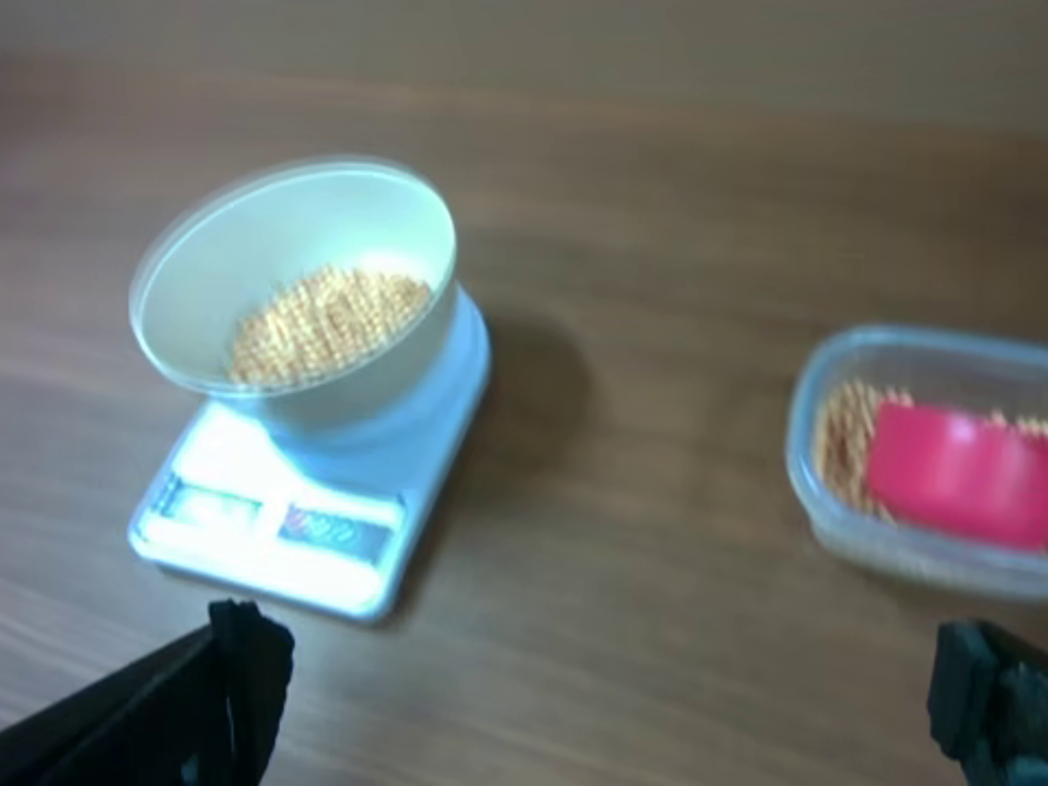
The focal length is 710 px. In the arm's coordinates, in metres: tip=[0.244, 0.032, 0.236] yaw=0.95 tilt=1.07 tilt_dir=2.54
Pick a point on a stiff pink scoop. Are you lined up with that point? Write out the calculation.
Stiff pink scoop: pixel (970, 479)
Where the gripper would land if lowered straight down: below the image
Error right in the image ≈ 0.135 m
Error up in the image ≈ 0.112 m
Image right, in the arm's axes = (cos(yaw), sin(yaw)) = (cos(0.95), sin(0.95)) = (0.582, 0.813)
Image up, in the arm's axes = (-sin(yaw), cos(yaw)) = (-0.813, 0.582)
Move = error right · image right + error up · image up = 0.135 · (0.582, 0.813) + 0.112 · (-0.813, 0.582) = (-0.012, 0.175) m
New position = tip + move = (0.244, 0.032) + (-0.012, 0.175) = (0.232, 0.207) m
Distance to move = √((-0.012)² + 0.175²) = 0.175 m
Lined up (within 0.02 m)? 0.175 ≥ 0.02, so no
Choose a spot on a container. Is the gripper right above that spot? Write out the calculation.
Container: pixel (970, 372)
Where the gripper would land if lowered straight down: below the image
Error right in the image ≈ 0.170 m
Error up in the image ≈ 0.192 m
Image right, in the arm's axes = (cos(yaw), sin(yaw)) = (cos(0.95), sin(0.95)) = (0.582, 0.813)
Image up, in the arm's axes = (-sin(yaw), cos(yaw)) = (-0.813, 0.582)
Move = error right · image right + error up · image up = 0.170 · (0.582, 0.813) + 0.192 · (-0.813, 0.582) = (-0.057, 0.250) m
New position = tip + move = (0.244, 0.032) + (-0.057, 0.250) = (0.187, 0.282) m
Distance to move = √((-0.057)² + 0.250²) = 0.256 m
Lined up (within 0.02 m)? 0.256 ≥ 0.02, so no
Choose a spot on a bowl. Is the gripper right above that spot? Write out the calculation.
Bowl: pixel (343, 210)
Where the gripper would land if lowered straight down: below the image
Error right in the image ≈ -0.172 m
Error up in the image ≈ 0.315 m
Image right, in the arm's axes = (cos(yaw), sin(yaw)) = (cos(0.95), sin(0.95)) = (0.582, 0.813)
Image up, in the arm's axes = (-sin(yaw), cos(yaw)) = (-0.813, 0.582)
Move = error right · image right + error up · image up = -0.172 · (0.582, 0.813) + 0.315 · (-0.813, 0.582) = (-0.356, 0.043) m
New position = tip + move = (0.244, 0.032) + (-0.356, 0.043) = (-0.112, 0.075) m
Distance to move = √((-0.356)² + 0.043²) = 0.359 m
Lined up (within 0.02 m)? 0.359 ≥ 0.02, so no
